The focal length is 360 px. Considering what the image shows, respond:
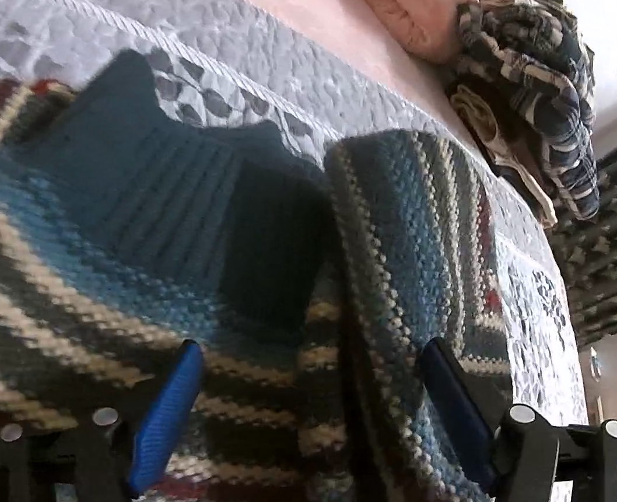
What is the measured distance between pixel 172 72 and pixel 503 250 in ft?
1.471

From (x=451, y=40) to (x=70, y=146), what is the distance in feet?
2.161

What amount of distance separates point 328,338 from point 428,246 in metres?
0.057

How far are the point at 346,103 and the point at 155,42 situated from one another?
0.198 meters

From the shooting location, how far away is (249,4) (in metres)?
0.314

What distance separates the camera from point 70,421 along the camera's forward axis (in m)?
0.085

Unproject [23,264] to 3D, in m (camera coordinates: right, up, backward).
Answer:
(-0.091, -0.005, -0.089)

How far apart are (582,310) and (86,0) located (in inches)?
99.69

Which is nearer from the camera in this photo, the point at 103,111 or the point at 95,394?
the point at 95,394

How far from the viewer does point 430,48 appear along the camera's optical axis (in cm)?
56.0

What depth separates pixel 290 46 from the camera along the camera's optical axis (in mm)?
323

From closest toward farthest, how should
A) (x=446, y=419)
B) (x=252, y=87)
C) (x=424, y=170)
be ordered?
(x=446, y=419) < (x=424, y=170) < (x=252, y=87)

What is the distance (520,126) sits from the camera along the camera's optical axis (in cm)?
52.9

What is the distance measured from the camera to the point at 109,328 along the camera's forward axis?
0.352ft

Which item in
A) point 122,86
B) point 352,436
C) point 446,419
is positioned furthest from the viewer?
point 122,86

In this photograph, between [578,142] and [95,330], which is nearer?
[95,330]

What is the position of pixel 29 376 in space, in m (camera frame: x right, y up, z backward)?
(-0.087, -0.039, -0.082)

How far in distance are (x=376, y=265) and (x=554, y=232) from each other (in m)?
2.640

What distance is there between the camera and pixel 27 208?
3.53 inches

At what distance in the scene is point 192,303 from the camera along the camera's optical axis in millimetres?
129

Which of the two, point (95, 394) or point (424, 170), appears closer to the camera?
point (95, 394)

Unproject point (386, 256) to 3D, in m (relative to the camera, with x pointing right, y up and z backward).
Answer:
(0.030, -0.002, -0.135)

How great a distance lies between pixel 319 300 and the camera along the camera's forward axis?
0.473ft
